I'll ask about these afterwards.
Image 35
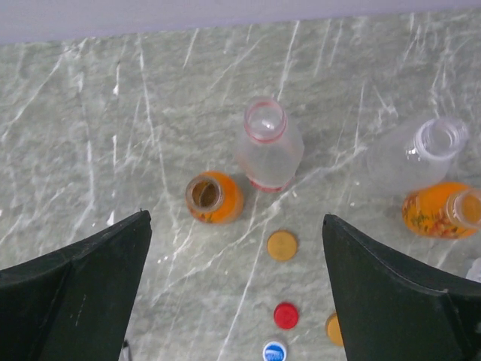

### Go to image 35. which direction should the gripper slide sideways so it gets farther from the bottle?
Left

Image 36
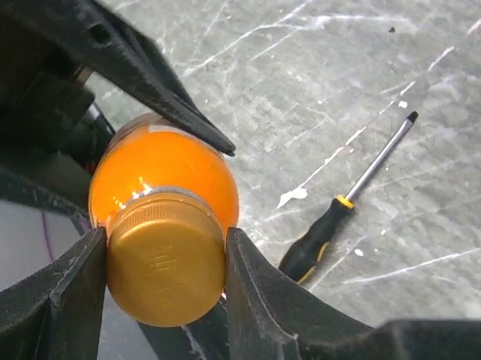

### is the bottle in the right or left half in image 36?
Left

